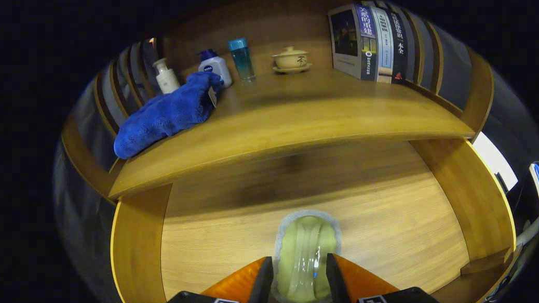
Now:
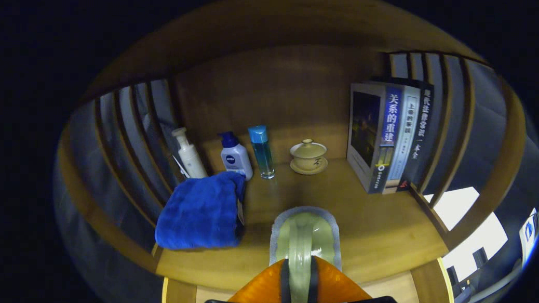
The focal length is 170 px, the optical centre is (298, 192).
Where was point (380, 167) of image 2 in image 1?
[368, 53]
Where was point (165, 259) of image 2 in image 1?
[122, 174]
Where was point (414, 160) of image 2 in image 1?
[401, 55]
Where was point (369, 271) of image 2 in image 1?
[391, 124]
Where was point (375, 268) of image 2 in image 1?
[396, 123]
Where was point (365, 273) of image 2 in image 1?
[386, 126]
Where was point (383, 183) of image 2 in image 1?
[375, 70]
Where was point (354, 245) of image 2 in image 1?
[358, 104]
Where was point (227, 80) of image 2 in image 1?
[212, 20]
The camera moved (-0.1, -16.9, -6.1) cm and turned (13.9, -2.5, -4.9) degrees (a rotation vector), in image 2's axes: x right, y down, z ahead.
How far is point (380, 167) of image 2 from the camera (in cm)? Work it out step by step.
In image 1: (368, 53)
Lens distortion: too large to triangulate
Depth ≈ 29.5 cm
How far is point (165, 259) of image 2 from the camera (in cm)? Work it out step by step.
In image 1: (122, 174)
Lens distortion: too large to triangulate
Depth ≈ 23.0 cm
